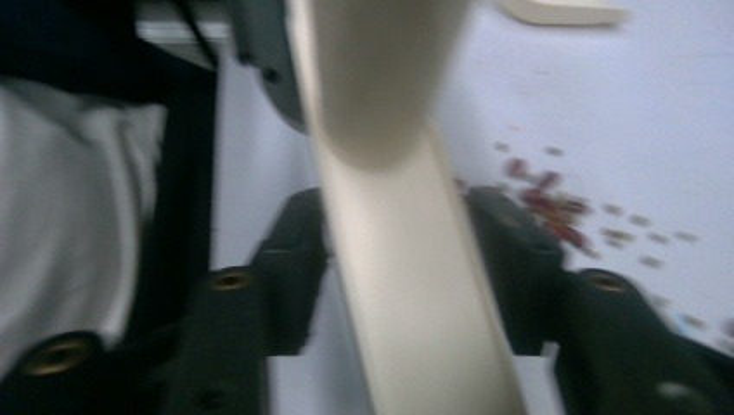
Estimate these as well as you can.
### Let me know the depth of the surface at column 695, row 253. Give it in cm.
21.0 centimetres

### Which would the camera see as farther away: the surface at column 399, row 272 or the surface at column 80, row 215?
the surface at column 80, row 215

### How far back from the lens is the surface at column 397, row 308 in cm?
7.5 centimetres

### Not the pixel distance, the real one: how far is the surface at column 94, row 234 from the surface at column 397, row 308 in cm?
18.7 centimetres

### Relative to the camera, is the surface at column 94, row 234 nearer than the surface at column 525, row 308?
no

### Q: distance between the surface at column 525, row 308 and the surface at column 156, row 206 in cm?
21.8 centimetres

